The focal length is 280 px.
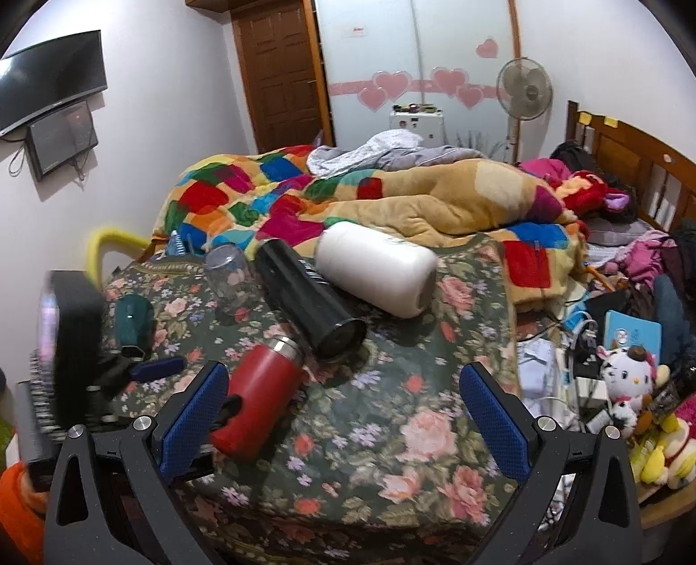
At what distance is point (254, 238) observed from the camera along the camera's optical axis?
2.128ft

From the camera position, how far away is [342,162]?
3.157 ft

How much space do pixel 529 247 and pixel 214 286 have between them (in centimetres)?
59.2

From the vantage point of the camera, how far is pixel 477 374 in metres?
0.101

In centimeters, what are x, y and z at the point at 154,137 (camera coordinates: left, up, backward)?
(129.2, 99.0, -133.0)

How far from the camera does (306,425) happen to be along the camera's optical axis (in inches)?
9.56

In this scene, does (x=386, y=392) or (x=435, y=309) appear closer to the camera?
(x=386, y=392)

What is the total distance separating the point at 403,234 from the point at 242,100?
2742mm

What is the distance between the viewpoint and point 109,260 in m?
1.086

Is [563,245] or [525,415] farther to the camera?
[563,245]

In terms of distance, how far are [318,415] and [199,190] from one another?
2.706 ft

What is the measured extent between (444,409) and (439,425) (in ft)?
0.059

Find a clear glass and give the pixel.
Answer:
(228, 279)

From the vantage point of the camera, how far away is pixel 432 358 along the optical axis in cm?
28.1

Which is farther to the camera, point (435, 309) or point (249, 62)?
point (249, 62)

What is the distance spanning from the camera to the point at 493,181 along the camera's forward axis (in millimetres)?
559

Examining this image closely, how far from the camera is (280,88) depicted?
219.6 centimetres

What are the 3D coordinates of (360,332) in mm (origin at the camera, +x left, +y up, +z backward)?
(-13, -52, -285)
